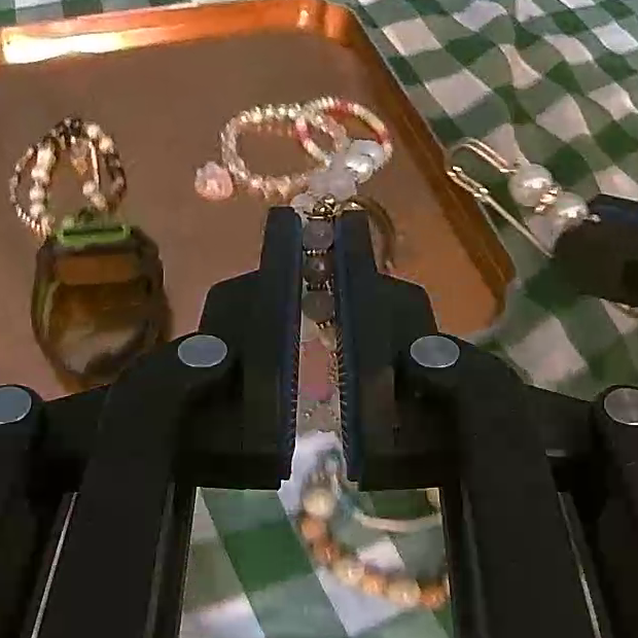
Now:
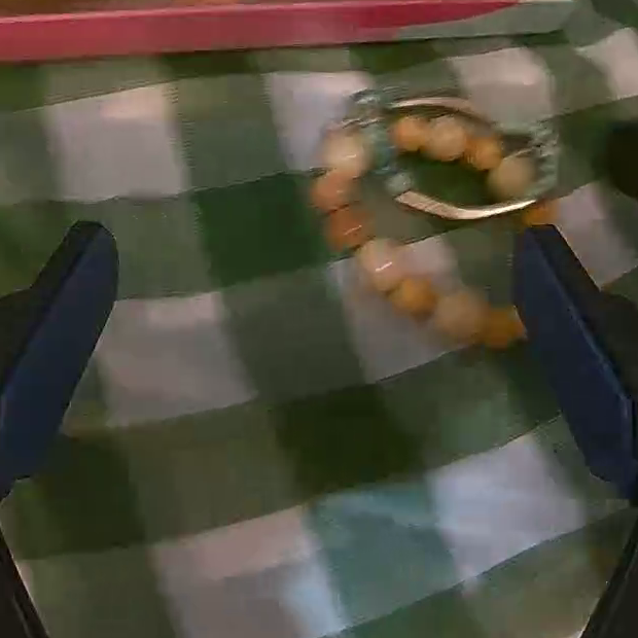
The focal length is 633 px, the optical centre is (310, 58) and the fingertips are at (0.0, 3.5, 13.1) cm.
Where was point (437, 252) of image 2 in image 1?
[389, 554]
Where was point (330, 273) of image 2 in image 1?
[317, 575]
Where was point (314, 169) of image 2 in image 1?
[300, 513]
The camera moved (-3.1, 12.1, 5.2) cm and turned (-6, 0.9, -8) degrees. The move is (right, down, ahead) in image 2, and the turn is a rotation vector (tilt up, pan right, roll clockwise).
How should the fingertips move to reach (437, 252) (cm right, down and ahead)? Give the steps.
In image 1: (389, 554)
Lens distortion: too large to triangulate
Depth by eye: about 15.6 cm
Right of the camera: about 3.3 cm
Down from the camera: about 5.0 cm
From the fingertips = (right, down, depth) - fingertips = (3.3, 5.0, 15.6) - (0.0, 3.5, 13.1) = (3.3, 1.5, 2.5) cm
Between the fingers? no
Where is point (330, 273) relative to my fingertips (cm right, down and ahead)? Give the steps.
In image 1: (317, 575)
Lens distortion: too large to triangulate
Depth by eye: about 14.6 cm
Right of the camera: about 0.5 cm
Down from the camera: about 5.2 cm
From the fingertips = (right, down, depth) - fingertips = (0.5, 5.2, 14.6) - (0.0, 3.5, 13.1) = (0.5, 1.7, 1.5) cm
Between the fingers? no
